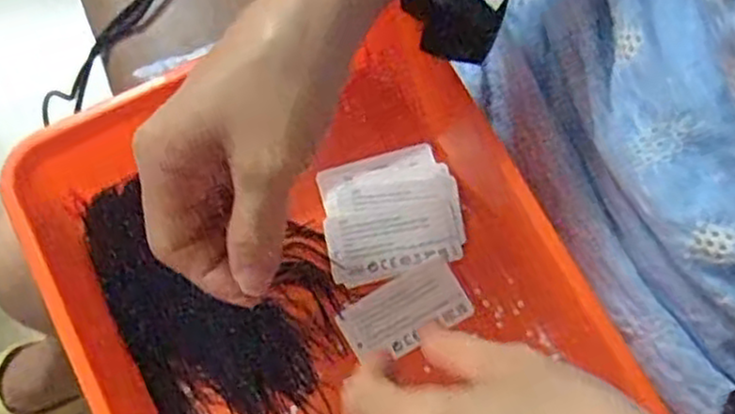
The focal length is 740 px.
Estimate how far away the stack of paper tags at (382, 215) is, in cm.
39.0
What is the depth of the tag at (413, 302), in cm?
38.1
